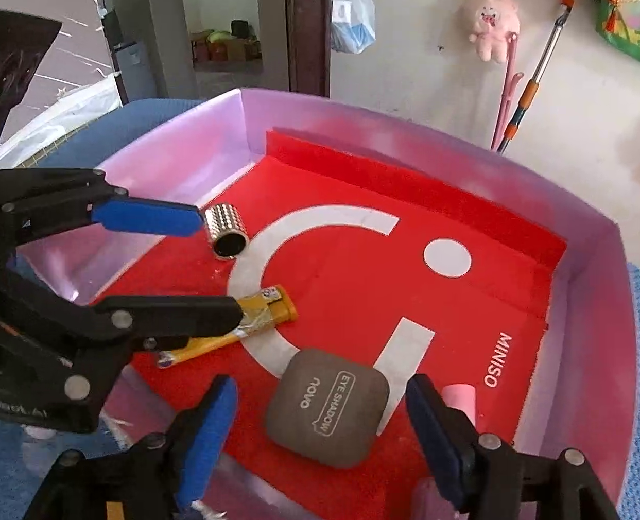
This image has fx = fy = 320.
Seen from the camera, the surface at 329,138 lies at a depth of 0.234m.
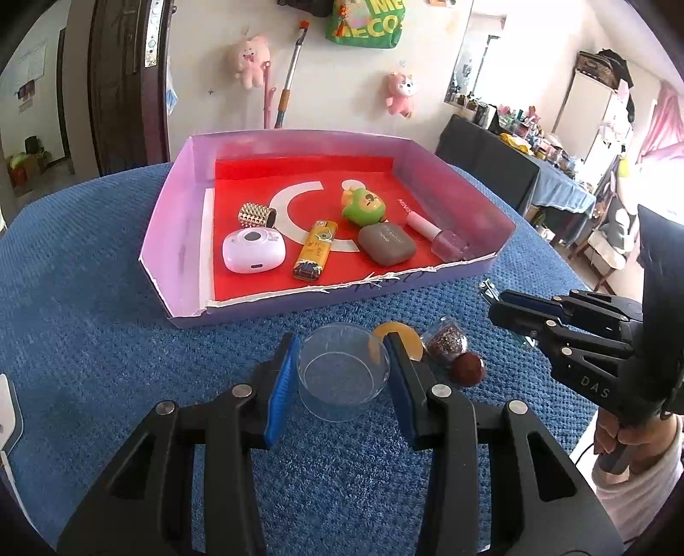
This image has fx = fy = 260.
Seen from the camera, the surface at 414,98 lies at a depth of 1.147m.
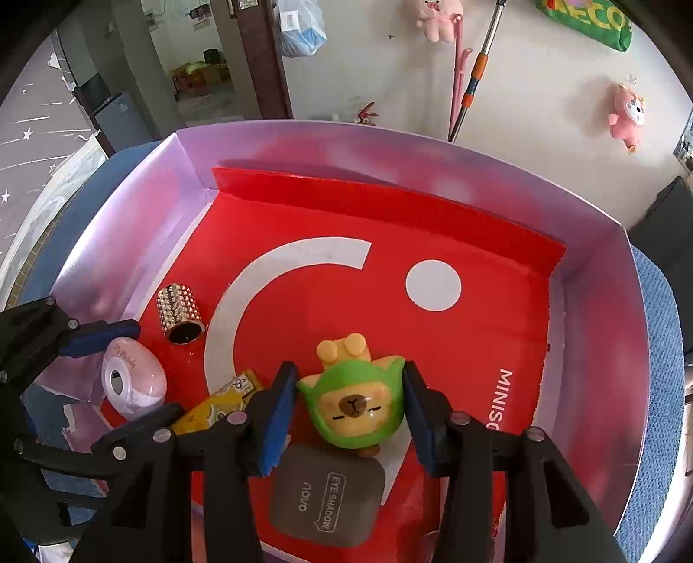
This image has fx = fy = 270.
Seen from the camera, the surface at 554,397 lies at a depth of 0.109m.
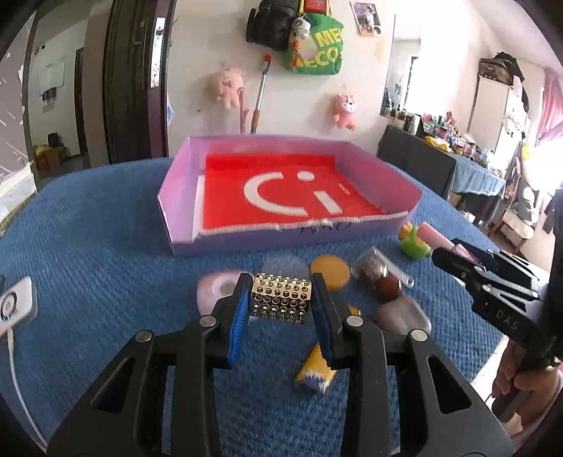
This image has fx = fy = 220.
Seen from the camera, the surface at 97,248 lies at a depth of 0.188m.
